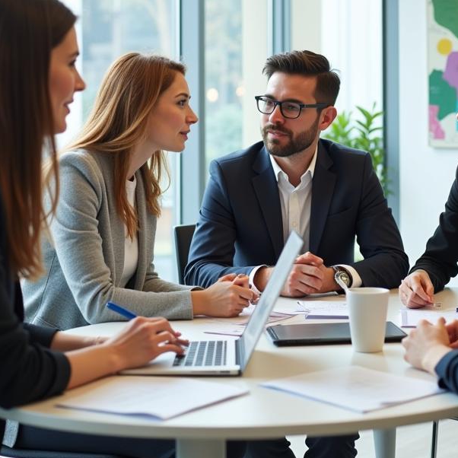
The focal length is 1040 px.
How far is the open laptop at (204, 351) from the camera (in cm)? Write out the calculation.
Edge pixels: (128, 373), (296, 233)
Actual span ~ 40.1 cm
Apparent span = sqrt((296 - 128)**2 + (373 - 233)**2) = 219 px
Depth = focal length * actual span / apparent span = 1040 * 40.1 / 219 = 190.4 cm
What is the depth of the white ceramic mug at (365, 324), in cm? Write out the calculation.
Edge pixels: (368, 287), (368, 353)
Actual span ~ 13.0 cm
Apparent span = 353 - 287 = 66 px
Depth = focal length * actual span / apparent span = 1040 * 13.0 / 66 = 204.8 cm
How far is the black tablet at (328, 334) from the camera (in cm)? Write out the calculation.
Edge pixels: (269, 336), (404, 331)
Actual span ~ 28.3 cm
Apparent span = sqrt((404 - 269)**2 + (336 - 331)**2) = 135 px
Depth = focal length * actual span / apparent span = 1040 * 28.3 / 135 = 218.0 cm
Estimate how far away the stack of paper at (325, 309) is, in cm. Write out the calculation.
Edge pixels: (297, 308), (347, 310)
Actual span ~ 12.3 cm
Apparent span = sqrt((347 - 297)**2 + (310 - 308)**2) = 50 px
Depth = focal length * actual span / apparent span = 1040 * 12.3 / 50 = 255.8 cm
